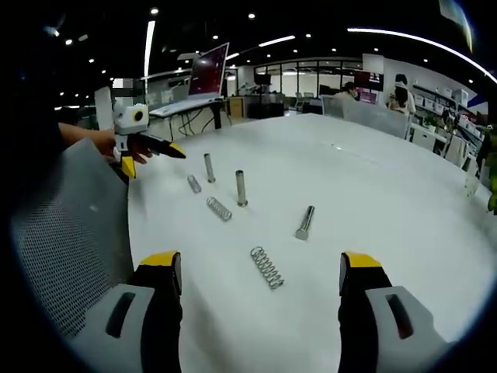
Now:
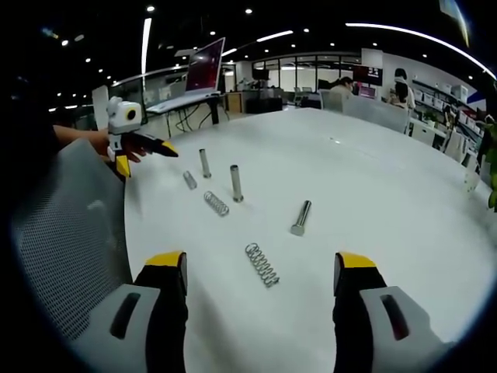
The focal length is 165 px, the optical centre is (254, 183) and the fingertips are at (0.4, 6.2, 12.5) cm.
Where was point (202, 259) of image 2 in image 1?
[203, 263]
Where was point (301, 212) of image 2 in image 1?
[305, 217]
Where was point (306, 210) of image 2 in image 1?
[310, 215]
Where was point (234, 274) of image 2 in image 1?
[239, 277]
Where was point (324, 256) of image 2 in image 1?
[328, 261]
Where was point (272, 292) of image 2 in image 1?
[277, 294]
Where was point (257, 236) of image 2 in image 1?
[261, 240]
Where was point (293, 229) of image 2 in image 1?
[297, 234]
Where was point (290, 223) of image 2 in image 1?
[295, 228]
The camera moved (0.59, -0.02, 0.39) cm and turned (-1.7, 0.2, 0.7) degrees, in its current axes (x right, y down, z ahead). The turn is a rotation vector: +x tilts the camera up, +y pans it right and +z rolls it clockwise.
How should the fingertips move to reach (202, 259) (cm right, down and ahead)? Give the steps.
Match in image 1: (203, 263)
Lens distortion: too large to triangulate
Estimated depth ≈ 17.2 cm
Right of the camera ≈ -6.1 cm
Down from the camera ≈ 8.8 cm
Offset = (right, down, depth) - fingertips = (-6.1, 8.8, 17.2) - (0.4, 6.2, 12.5) = (-6.5, 2.6, 4.7) cm
Would closing now pinch that exact spot? no
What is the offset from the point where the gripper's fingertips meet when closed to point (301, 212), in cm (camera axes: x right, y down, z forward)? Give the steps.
Match in image 1: (305, 217)
Lens distortion: small
Corrected for the turn = (305, 217) rotated by (1.7, -0.2, -0.7) degrees = (304, 211)
Parallax in x = 304 - 301 = 3 px, too small to triangulate
Estimated depth ≈ 21.9 cm
Right of the camera ≈ 6.5 cm
Down from the camera ≈ 4.0 cm
Offset = (right, down, depth) - fingertips = (6.5, 4.0, 21.9) - (0.4, 6.2, 12.5) = (6.1, -2.2, 9.4) cm
Would closing now pinch that exact spot? no
